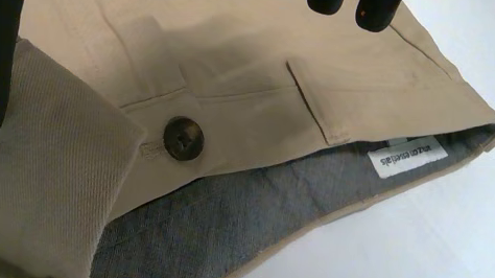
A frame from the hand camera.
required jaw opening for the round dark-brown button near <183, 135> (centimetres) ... 2
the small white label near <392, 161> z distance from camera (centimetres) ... 24
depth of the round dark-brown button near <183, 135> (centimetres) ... 18
